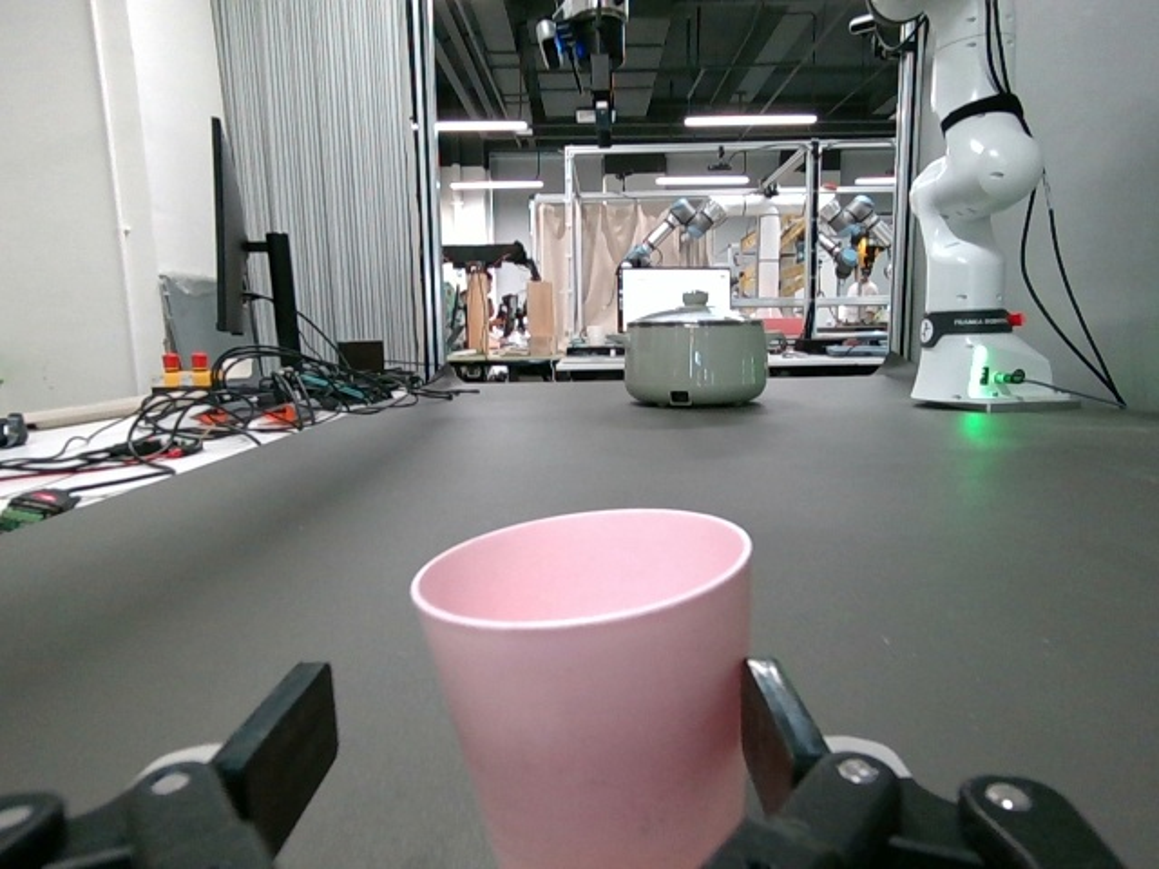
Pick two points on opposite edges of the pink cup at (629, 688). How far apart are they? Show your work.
Physical size ≈ 6.3 cm
Edges: (442, 688), (739, 688)
Size in the image = 739 - 442 = 297 px
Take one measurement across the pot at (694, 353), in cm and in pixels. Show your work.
Physical size ≈ 22.9 cm
Edges: (627, 349), (765, 349)
Size in the image = 765 - 627 = 138 px
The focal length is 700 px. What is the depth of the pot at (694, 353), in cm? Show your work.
Distance = focal length × physical size / size in the image = 700 × 22.9 / 138 = 116.2 cm
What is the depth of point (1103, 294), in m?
1.009
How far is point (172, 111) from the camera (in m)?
2.480
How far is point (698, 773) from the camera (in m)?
0.144
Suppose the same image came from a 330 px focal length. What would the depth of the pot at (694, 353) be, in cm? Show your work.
Distance = focal length × physical size / size in the image = 330 × 22.9 / 138 = 54.8 cm
